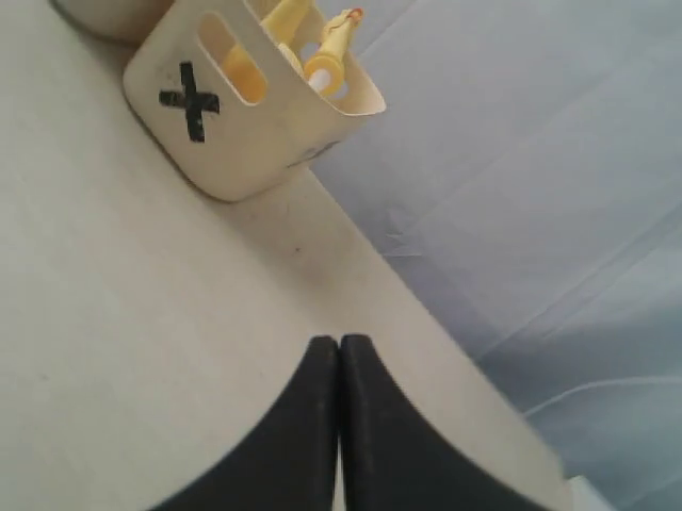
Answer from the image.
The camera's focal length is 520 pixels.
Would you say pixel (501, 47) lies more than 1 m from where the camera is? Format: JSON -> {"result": false}
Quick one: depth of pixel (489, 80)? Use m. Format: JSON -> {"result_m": 0.729}
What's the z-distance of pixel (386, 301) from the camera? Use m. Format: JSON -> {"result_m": 0.632}
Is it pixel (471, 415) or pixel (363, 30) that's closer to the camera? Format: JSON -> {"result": "pixel (471, 415)"}
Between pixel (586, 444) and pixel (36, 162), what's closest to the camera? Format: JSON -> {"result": "pixel (36, 162)"}
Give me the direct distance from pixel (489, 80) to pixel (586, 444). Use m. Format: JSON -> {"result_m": 0.560}
